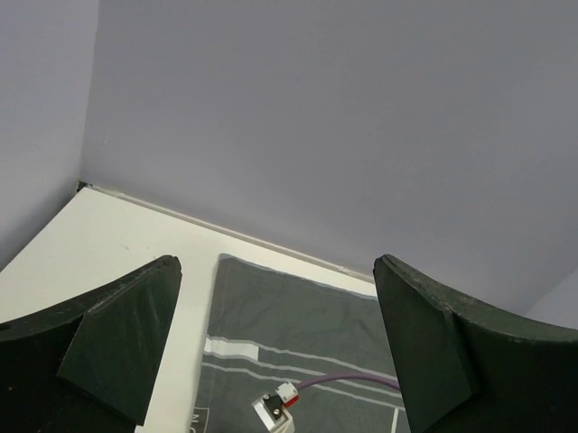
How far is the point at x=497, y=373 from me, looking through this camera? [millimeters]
It's 64 mm away.
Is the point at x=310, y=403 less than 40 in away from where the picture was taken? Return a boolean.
true
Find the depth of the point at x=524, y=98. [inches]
Somewhere near 25.9 in.
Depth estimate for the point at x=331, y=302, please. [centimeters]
It's 73.2 cm away.
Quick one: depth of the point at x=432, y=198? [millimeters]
Depth: 776 mm.
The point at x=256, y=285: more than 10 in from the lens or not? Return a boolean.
true
